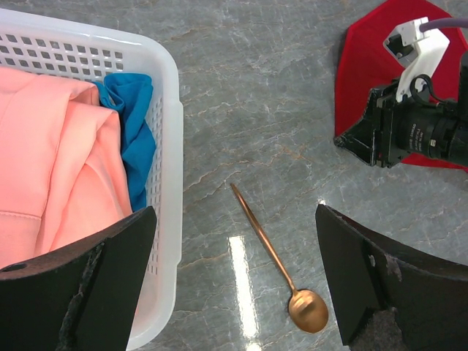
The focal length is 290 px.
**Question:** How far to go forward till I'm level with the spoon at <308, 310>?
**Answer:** Around 16 mm to go.

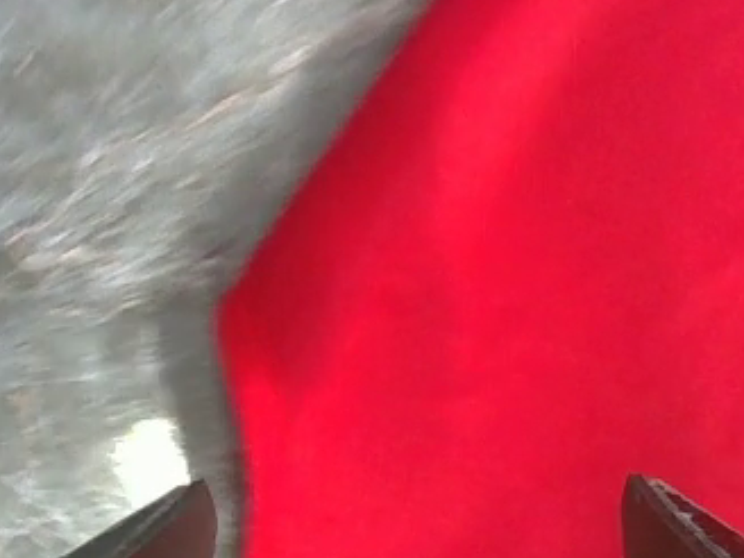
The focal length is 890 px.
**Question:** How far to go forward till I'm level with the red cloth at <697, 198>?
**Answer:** Around 137 mm to go.

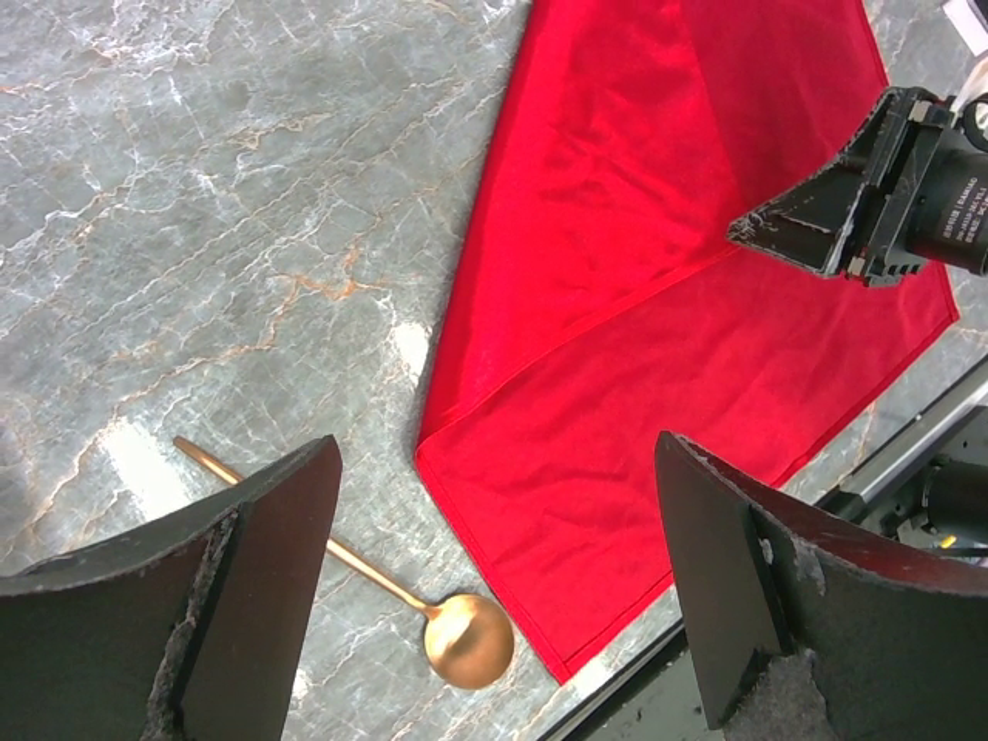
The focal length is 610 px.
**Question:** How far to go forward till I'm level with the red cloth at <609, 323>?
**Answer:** Around 185 mm to go.

